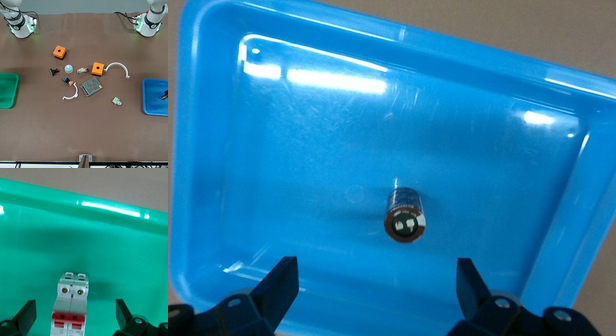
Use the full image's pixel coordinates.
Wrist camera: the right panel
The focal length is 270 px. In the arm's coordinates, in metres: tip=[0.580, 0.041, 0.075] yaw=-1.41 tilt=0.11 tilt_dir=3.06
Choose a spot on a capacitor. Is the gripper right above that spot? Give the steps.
Capacitor: at (405, 215)
Spot straight below the gripper: (385, 224)
Error right in the image ≈ 0.018 m
Error up in the image ≈ 0.023 m
Image right, in the arm's axes = (cos(yaw), sin(yaw)) = (cos(-1.41), sin(-1.41)) = (0.160, -0.987)
Image up, in the arm's axes = (-sin(yaw), cos(yaw)) = (0.987, 0.160)
Move = error right * image right + error up * image up = 0.018 * (0.160, -0.987) + 0.023 * (0.987, 0.160) = (0.026, -0.014) m
Goal = tip + move = (0.580, 0.041) + (0.026, -0.014) = (0.606, 0.027) m
Distance to move = sqrt(0.026^2 + (-0.014)^2) = 0.030 m
Lined up (within 0.02 m)? 0.030 >= 0.02, so no
